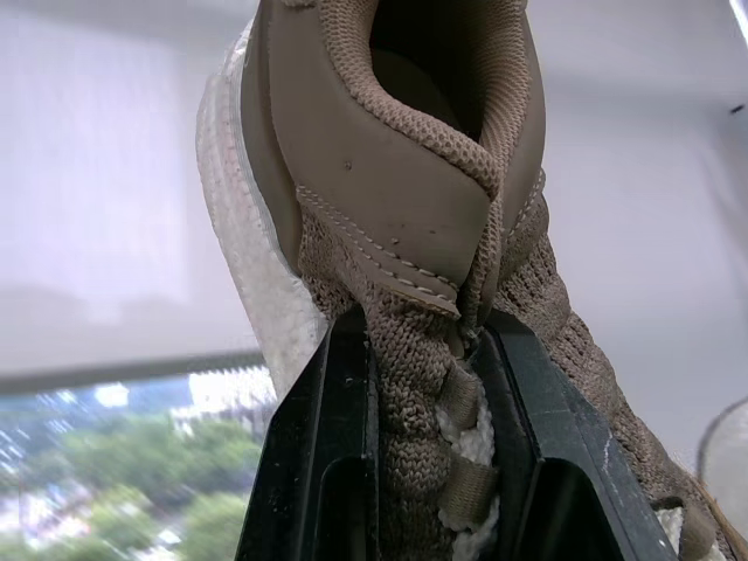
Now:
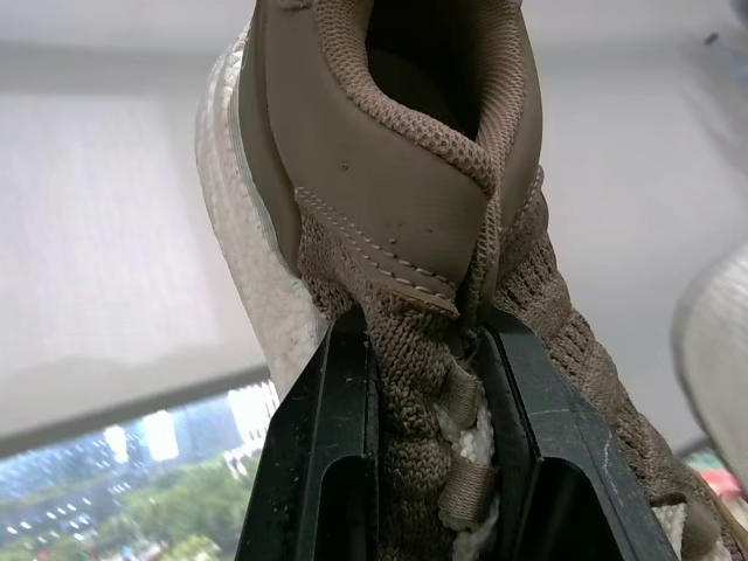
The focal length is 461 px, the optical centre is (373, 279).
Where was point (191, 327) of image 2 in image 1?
[167, 278]
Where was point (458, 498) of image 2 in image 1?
moved
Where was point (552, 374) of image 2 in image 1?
on the gripper
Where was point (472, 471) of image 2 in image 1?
moved
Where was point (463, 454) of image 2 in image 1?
moved
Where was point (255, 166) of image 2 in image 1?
on the gripper
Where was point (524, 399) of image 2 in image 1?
on the gripper
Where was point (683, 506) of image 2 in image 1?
on the gripper
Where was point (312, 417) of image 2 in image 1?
on the gripper
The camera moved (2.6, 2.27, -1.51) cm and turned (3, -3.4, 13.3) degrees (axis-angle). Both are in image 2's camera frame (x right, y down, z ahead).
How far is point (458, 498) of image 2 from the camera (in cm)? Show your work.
Match in image 1: it moved, so can't triangulate
Depth by eye ≈ 6.9 cm
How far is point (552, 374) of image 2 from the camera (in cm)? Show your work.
Match in image 1: it moves with the camera, so can't triangulate
Depth by eye ≈ 7.0 cm
